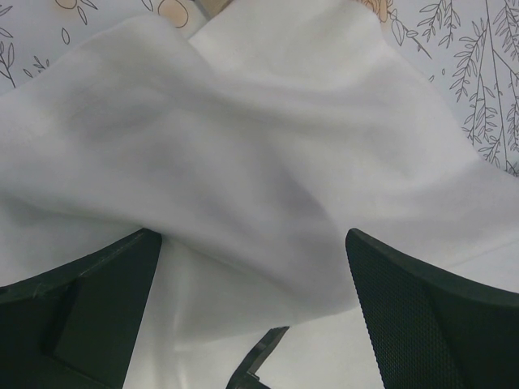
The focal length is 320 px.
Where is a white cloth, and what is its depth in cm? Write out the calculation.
Pixel: (278, 131)
Edge pixels: (30, 276), (422, 80)
Span in the image = √((422 - 30)² + (276 - 80)²) = 438 px
Actual span ≈ 21.1 cm
Distance = focal length × actual span / span in the image = 320 × 21.1 / 438 = 15.4 cm
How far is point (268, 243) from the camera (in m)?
0.157
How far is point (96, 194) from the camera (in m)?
0.138
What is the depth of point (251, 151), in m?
0.153
